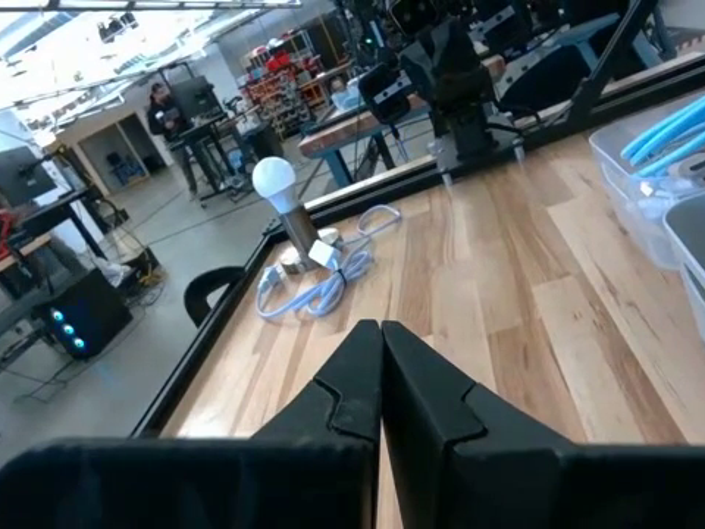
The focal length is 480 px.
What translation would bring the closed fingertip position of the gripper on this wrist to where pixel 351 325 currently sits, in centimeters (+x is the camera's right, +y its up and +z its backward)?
(-0.8, -4.2, -37.6)

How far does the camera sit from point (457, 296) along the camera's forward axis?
45.3cm

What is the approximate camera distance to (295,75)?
17.680 ft

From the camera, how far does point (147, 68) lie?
5.031m

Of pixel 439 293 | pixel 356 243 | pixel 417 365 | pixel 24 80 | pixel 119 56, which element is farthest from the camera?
pixel 119 56

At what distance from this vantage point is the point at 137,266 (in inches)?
179.49

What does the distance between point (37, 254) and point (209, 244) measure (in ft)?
5.125

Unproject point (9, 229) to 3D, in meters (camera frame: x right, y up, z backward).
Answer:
(-2.573, 0.258, -3.469)

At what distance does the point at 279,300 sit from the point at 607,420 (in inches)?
16.42

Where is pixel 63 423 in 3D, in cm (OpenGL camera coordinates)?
(-167.2, -92.4, -267.8)

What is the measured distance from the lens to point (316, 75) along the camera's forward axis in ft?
17.758

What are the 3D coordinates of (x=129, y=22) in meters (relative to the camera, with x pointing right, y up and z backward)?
(-2.327, 2.523, -4.891)

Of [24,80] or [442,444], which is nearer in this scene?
[442,444]

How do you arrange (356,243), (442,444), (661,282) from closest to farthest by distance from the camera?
(442,444) < (661,282) < (356,243)

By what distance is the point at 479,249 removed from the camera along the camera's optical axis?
20.18 inches

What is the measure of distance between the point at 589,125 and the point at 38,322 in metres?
3.925

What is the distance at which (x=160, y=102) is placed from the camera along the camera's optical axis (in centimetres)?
513.7

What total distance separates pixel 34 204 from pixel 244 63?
2.684m

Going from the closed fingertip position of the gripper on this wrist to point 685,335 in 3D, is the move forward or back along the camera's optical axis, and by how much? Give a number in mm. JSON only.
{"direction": "forward", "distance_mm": 194}

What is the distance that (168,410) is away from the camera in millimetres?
481

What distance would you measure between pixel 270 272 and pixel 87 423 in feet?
8.158

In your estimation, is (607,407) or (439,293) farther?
(439,293)

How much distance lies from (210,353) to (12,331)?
379.7 cm

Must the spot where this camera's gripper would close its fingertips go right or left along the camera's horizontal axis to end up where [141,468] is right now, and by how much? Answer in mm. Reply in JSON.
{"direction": "left", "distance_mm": 22}

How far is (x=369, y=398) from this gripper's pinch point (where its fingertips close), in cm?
4.0

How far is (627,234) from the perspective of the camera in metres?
0.423

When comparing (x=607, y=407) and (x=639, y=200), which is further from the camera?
(x=639, y=200)
